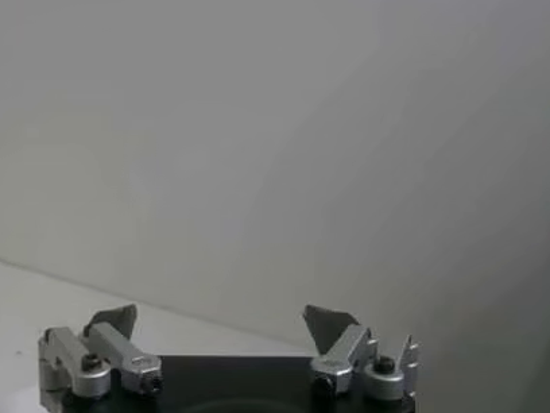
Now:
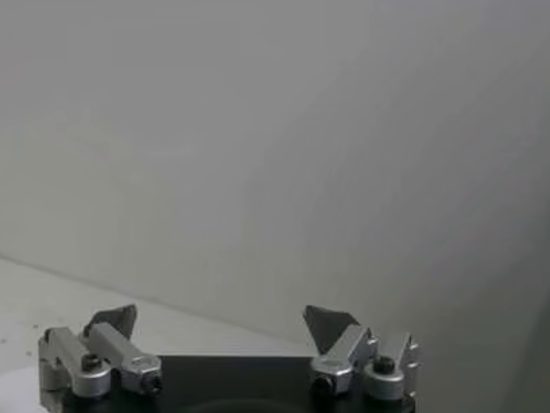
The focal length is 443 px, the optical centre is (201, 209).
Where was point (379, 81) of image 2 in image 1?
[392, 87]
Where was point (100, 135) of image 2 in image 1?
[110, 143]
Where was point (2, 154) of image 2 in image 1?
[12, 162]
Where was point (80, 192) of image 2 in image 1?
[90, 199]
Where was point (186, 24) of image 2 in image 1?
[196, 31]
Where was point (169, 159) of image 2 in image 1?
[179, 167]
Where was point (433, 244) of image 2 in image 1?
[447, 251]
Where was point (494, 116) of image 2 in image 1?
[509, 121]
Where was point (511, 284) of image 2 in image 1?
[528, 291]
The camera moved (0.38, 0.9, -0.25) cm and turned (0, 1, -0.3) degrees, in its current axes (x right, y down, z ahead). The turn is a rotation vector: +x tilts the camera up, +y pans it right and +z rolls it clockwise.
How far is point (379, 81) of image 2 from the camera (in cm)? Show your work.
Match in image 1: (392, 87)
Lens distortion: small
Without the rotation = (392, 87) rotated by (0, -1, 0.3) degrees = (384, 89)
Shift in y = 89 - 81 = 8 px, too small to triangulate
Depth by eye: about 52.3 cm
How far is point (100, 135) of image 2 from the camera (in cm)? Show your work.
Match in image 1: (110, 143)
Lens distortion: small
Without the rotation = (110, 143) rotated by (0, -1, 0.3) degrees = (102, 142)
Shift in y = 142 - 135 = 7 px, too small to triangulate
Depth by eye: about 57.4 cm
